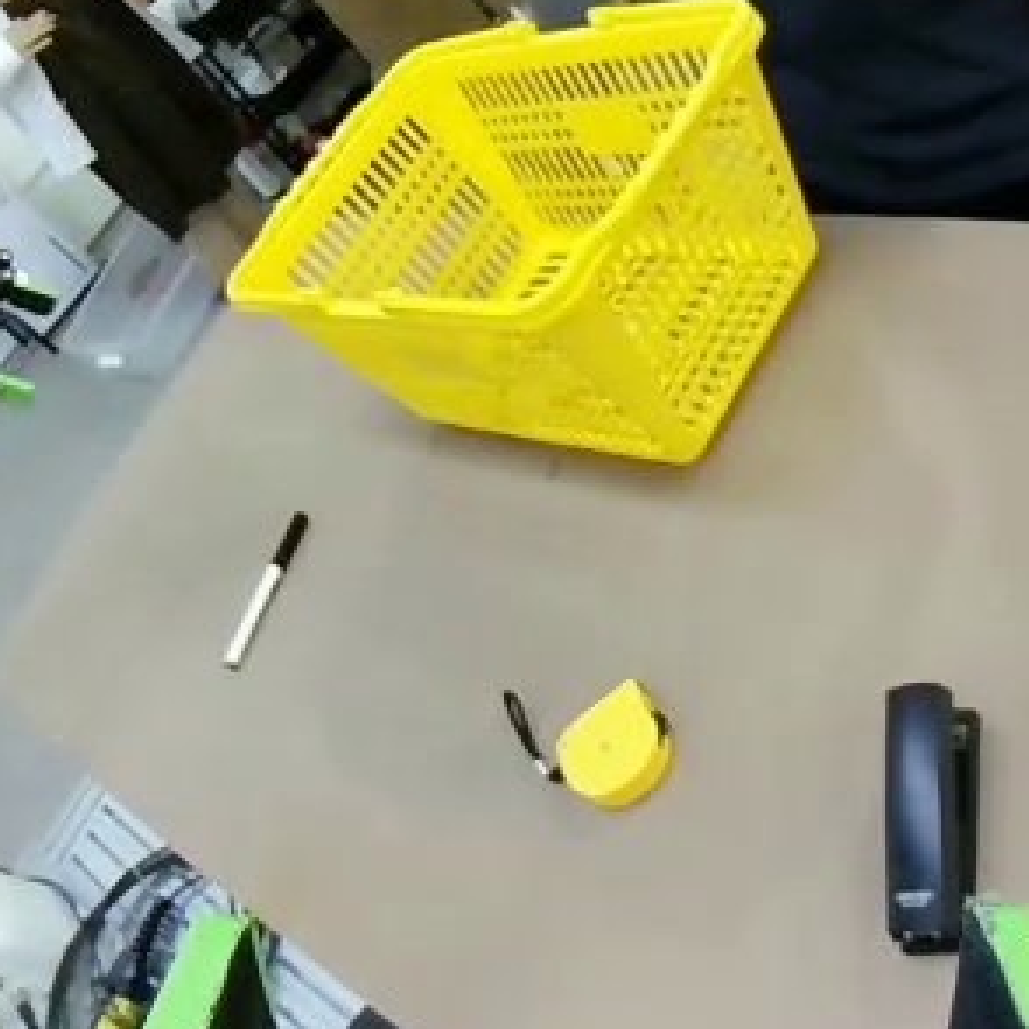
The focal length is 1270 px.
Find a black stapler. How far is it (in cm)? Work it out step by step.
Pixel: (932, 740)
Edges: (932, 684), (932, 950)
Size in pixels = 950 - 684 = 266 px
True size ≈ 11.8 cm
Depth = focal length · true size / size in pixels = 1270 · 11.8 / 266 = 56.3 cm
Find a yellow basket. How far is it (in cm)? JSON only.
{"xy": [614, 232], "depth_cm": 64.0}
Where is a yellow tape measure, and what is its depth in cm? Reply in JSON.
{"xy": [614, 754], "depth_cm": 66.6}
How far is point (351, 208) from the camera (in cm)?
90.8
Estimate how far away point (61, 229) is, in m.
4.116
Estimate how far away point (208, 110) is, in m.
2.435
